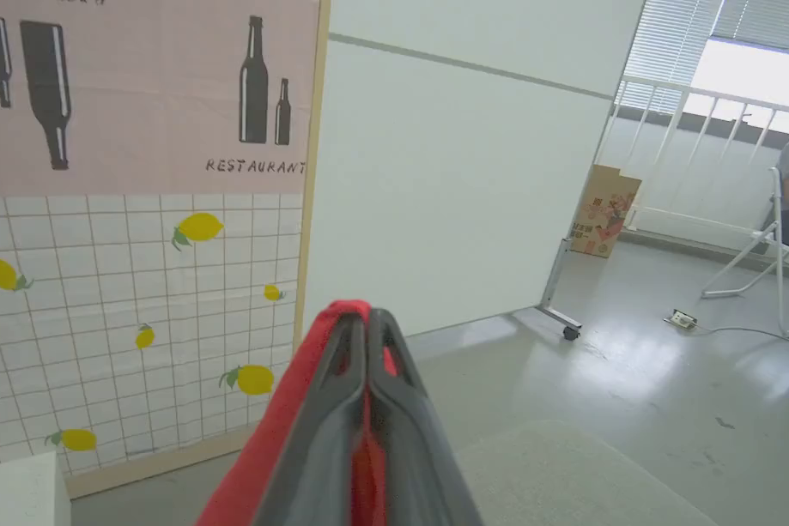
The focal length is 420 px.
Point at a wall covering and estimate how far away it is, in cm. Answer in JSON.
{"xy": [55, 140], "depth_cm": 57.2}
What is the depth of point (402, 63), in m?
0.967
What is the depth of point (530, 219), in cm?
147.4
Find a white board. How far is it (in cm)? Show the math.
Position in the image: (456, 153)
Edge pixels: (415, 332), (470, 69)
Apparent span = √((470 − 415)² + (332 − 69)²) = 269 px
Real span ≈ 80.0 cm
Distance = focal length × real span ÷ apparent span = 420 × 80.0 ÷ 269 = 124.9 cm
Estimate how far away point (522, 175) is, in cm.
134.5
